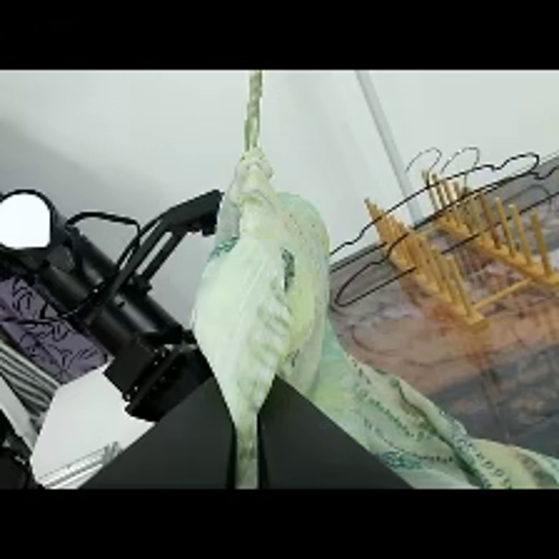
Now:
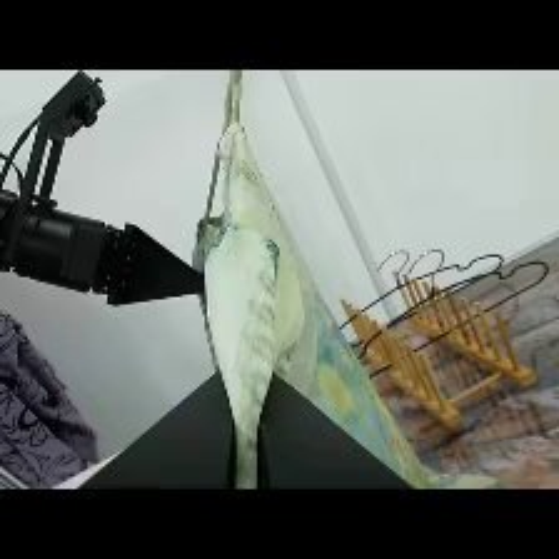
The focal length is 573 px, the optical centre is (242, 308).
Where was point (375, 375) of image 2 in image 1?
[398, 278]
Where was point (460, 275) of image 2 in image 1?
[494, 175]
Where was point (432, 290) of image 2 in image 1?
[463, 191]
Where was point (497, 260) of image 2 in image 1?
[532, 160]
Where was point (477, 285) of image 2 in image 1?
[511, 186]
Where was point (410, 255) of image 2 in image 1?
[442, 154]
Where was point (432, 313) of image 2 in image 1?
[461, 215]
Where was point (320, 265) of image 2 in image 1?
[346, 163]
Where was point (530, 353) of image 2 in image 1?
out of view
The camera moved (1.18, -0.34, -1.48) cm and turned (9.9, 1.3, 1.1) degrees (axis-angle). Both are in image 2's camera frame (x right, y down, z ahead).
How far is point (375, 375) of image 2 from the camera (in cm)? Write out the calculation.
In image 1: (398, 278)
Lens distortion: small
With the camera's turn undone = (398, 278) rotated by (-9.9, -1.3, -1.1) degrees = (385, 374)
Disparity in x = 385 − 375 = 10 px
Pixels from centre = 385 − 242 = 143 px
Depth = (focal length × move right − pixels from centre × move ahead) / disparity = (573 × 1.18 − 143 × (-1.48)) / 10 = (676.14 − (-211.64)) / 10 = 887.78 / 10 = 88.8 cm
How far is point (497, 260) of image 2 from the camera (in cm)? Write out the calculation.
In image 1: (532, 160)
Lens distortion: small
With the camera's turn undone = (532, 160) rotated by (-9.9, -1.3, -1.1) degrees = (506, 258)
Disparity in x = 506 − 497 = 9 px, too small to triangulate
Depth by eye ≈ 107.5 cm
